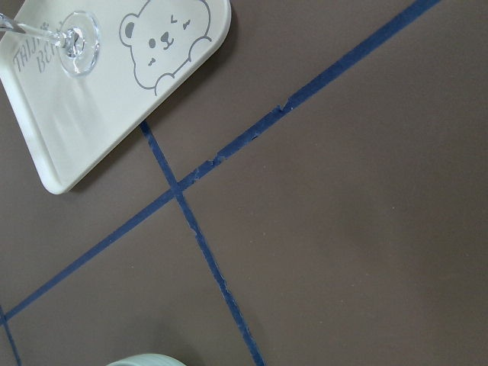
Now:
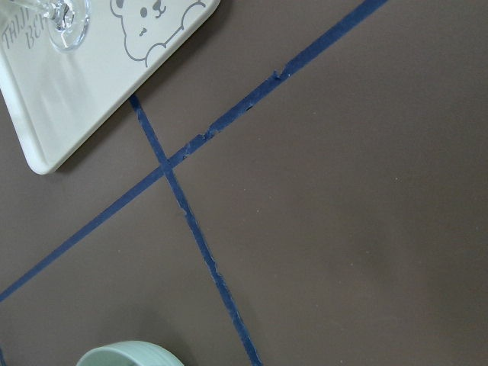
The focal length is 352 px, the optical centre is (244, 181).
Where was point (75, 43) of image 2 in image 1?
[86, 69]
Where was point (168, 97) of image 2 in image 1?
[177, 125]
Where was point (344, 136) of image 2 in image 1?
[344, 166]
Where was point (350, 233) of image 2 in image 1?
[350, 257]
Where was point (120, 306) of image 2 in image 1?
[134, 319]
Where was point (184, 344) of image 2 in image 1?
[196, 355]
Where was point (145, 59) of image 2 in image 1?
[154, 88]
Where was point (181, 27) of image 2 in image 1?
[189, 59]
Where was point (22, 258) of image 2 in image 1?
[38, 272]
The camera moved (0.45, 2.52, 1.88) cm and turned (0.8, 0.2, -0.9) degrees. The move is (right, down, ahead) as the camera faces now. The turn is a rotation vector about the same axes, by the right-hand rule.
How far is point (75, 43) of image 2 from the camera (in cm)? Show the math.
In image 1: (86, 69)
Lens distortion: small
Corrected for the turn = (86, 69) rotated by (-0.8, -0.2, 0.9) degrees = (87, 72)
Parallax in y = 72 − 43 = 29 px
Pixels from centre = 72 − 181 = -109 px
Depth = (focal length × move down − pixels from centre × move ahead) ÷ parallax = (352 × 2.52 − (-109) × 1.88) ÷ 29 = (887.04 − (-204.92)) ÷ 29 = 1091.96 ÷ 29 = 37.7 cm
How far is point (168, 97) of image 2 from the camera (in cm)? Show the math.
In image 1: (177, 125)
Lens distortion: small
Corrected for the turn = (177, 125) rotated by (-0.8, -0.2, 0.9) degrees = (177, 129)
Parallax in y = 129 − 97 = 32 px
Pixels from centre = 129 − 181 = -52 px
Depth = (focal length × move down − pixels from centre × move ahead) ÷ parallax = (352 × 2.52 − (-52) × 1.88) ÷ 32 = (887.04 − (-97.76)) ÷ 32 = 984.8 ÷ 32 = 30.8 cm
